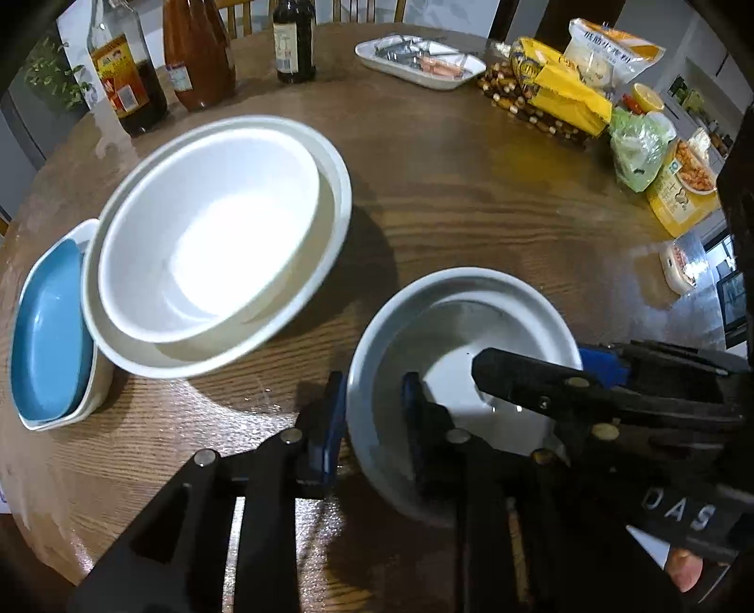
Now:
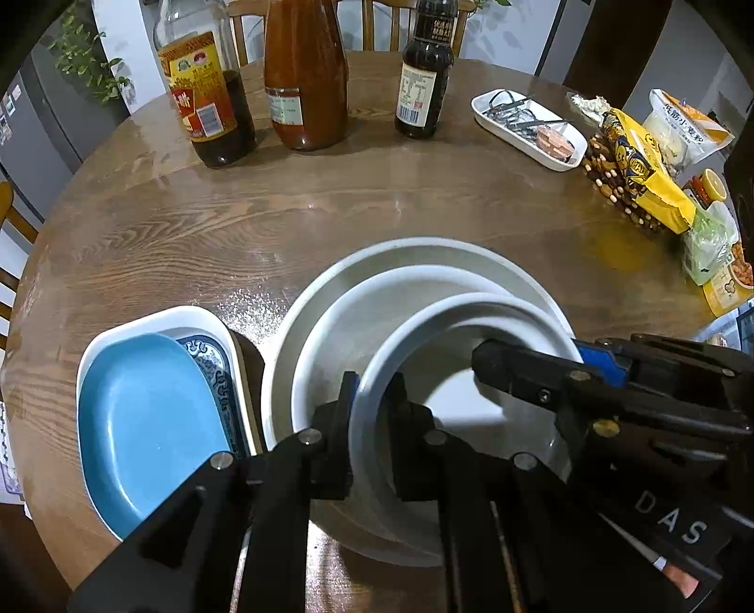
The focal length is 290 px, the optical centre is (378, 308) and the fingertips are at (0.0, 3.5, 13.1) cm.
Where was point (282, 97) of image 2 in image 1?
[174, 70]
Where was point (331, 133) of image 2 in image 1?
[219, 91]
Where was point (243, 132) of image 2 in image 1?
[156, 104]
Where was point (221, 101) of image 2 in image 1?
[135, 83]
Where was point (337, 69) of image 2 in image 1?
[218, 41]
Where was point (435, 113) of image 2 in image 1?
[307, 58]
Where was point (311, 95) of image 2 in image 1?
[195, 64]
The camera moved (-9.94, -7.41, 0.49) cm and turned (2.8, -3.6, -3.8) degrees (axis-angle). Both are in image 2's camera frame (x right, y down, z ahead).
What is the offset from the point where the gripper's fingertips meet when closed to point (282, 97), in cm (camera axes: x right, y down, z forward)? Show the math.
Same point in image 1: (174, 70)
Lens distortion: too large to triangulate
Depth by eye ≈ 17.7 cm
Right of the camera ≈ -7.7 cm
Down from the camera ≈ -16.9 cm
From the fingertips = (right, down, depth) − fingertips = (-7.7, -16.9, 17.7) − (0.0, 3.5, 13.1) = (-7.7, -20.4, 4.6) cm
Between the fingers? no
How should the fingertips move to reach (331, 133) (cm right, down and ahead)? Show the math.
Same point in image 1: (219, 91)
Lens distortion: too large to triangulate
Depth by eye ≈ 22.6 cm
Right of the camera ≈ -4.2 cm
Down from the camera ≈ -15.9 cm
From the fingertips = (right, down, depth) − fingertips = (-4.2, -15.9, 22.6) − (0.0, 3.5, 13.1) = (-4.2, -19.4, 9.5) cm
Between the fingers? no
